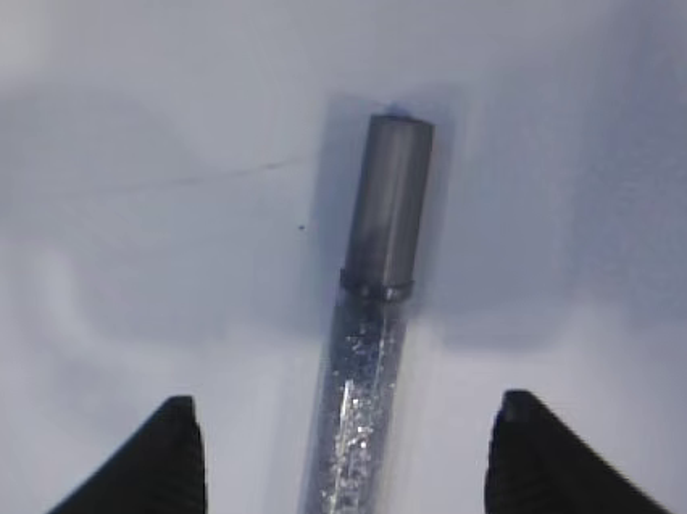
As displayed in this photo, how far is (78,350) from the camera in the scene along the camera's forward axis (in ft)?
0.535

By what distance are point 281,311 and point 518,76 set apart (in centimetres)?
6.4

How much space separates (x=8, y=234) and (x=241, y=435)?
0.203ft

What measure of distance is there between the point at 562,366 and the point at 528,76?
57 mm

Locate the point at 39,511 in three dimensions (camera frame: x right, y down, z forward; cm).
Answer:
(-6.5, 5.5, 17.2)

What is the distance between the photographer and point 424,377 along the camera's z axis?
16.0 cm

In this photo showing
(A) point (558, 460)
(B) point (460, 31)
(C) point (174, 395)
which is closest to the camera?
(A) point (558, 460)

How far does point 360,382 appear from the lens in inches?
5.89

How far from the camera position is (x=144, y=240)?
157mm

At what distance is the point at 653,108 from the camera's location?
144 millimetres

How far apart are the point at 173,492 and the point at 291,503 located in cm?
7.2

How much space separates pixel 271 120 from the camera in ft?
0.490

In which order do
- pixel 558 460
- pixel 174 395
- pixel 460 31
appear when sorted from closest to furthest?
pixel 558 460 → pixel 460 31 → pixel 174 395

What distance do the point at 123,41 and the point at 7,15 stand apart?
2.2 centimetres

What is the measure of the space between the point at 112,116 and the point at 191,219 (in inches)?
0.96

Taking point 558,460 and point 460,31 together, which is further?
point 460,31

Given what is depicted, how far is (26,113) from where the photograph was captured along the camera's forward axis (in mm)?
152

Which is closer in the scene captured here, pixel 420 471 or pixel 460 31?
pixel 460 31

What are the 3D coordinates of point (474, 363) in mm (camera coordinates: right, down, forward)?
(26, 21, 158)

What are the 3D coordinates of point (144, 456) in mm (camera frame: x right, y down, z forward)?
(-24, 24, 97)

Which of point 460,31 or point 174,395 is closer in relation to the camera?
point 460,31

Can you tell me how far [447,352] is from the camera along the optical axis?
0.158 meters

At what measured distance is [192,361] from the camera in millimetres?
162
